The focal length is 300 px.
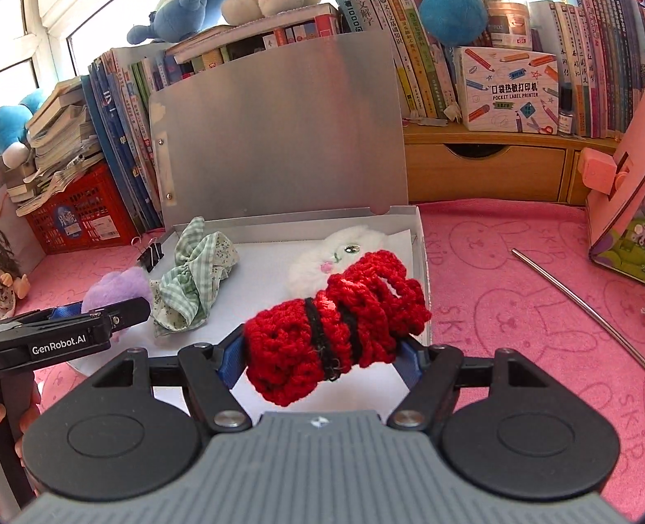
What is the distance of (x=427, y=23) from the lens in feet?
0.78

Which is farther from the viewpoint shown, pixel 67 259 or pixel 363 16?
pixel 67 259

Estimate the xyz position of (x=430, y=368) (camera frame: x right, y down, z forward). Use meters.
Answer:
(0.031, 0.031, 0.081)

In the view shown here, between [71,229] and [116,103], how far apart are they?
0.976ft

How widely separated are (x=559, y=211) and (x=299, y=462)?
36.9 cm

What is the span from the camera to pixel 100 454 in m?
0.04

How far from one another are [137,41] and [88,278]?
0.36 metres

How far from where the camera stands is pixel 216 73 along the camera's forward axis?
29.2 cm

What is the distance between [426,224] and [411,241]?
5.4cm

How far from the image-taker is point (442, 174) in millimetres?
310

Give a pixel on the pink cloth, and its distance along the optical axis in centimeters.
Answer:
[508, 283], 22.7 centimeters

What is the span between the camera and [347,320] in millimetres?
114

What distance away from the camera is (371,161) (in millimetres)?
288

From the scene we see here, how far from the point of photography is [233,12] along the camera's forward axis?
278 mm

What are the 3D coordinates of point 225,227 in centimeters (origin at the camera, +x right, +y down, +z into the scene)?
(-11.1, -4.0, 33.7)

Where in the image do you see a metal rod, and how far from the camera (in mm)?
(578, 304), 187 mm

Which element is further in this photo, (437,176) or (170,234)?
(170,234)

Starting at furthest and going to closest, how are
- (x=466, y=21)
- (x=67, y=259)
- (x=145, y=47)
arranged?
(x=67, y=259) → (x=145, y=47) → (x=466, y=21)

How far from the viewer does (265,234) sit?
1.086 feet
